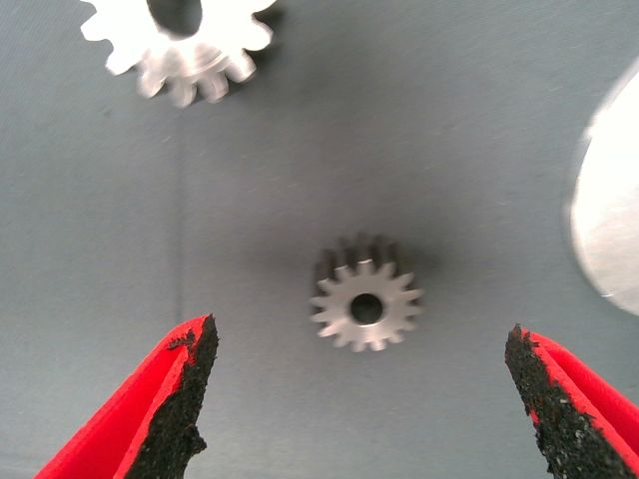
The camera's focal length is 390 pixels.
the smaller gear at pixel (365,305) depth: 156mm
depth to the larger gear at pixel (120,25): 103mm
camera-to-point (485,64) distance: 134mm
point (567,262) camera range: 169mm
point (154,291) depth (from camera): 178mm
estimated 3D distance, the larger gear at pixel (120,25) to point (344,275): 102mm
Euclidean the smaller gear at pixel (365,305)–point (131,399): 100mm
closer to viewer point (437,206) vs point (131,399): Point (131,399)
